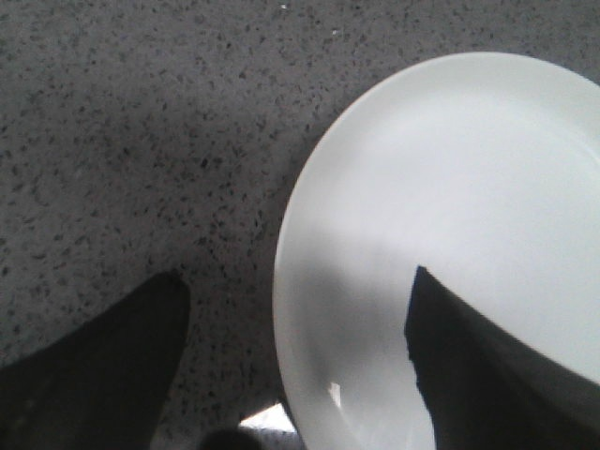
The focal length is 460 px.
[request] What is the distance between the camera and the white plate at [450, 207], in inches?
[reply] roughly 7.6 inches
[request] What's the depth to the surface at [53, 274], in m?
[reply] roughly 0.159 metres
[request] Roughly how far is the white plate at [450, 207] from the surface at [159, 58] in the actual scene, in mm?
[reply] roughly 132 millimetres
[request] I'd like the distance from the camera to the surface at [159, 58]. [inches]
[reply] roughly 7.2 inches
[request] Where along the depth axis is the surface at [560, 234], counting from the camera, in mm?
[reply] roughly 201 millimetres
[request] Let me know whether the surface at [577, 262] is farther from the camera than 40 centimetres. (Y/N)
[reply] N
